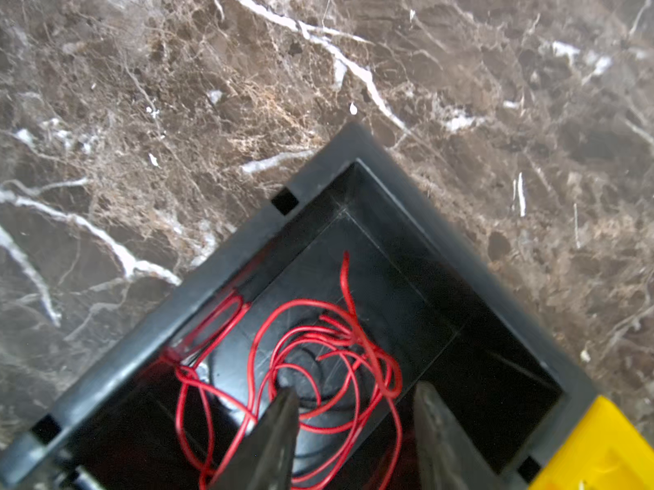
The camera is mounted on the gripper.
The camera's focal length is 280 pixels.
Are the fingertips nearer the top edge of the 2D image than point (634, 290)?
No.
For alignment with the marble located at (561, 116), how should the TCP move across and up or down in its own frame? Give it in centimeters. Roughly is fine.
Go 14 centimeters to the right and 8 centimeters up.
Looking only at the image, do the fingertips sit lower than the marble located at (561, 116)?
Yes.
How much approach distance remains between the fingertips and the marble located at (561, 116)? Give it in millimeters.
138 millimeters.
